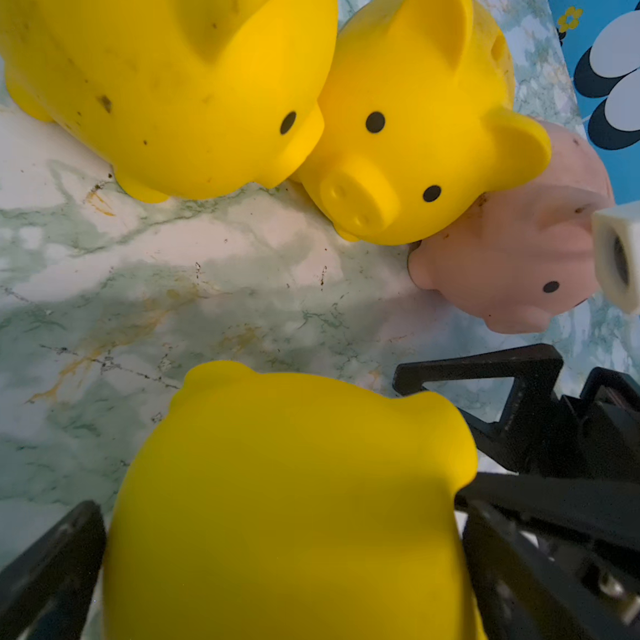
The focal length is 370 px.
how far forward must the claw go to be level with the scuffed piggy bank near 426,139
10.1 centimeters.
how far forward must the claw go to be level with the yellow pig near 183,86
5.3 centimeters.
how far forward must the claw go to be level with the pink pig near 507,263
12.6 centimeters.
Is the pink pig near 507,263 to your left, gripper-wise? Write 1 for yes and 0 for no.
0
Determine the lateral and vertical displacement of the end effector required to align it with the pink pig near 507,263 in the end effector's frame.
Right 12.3 centimeters, up 2.0 centimeters.
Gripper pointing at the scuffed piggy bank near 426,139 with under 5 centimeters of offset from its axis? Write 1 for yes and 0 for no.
0
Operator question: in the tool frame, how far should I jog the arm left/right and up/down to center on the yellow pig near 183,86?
Left 2.5 centimeters, up 9.4 centimeters.
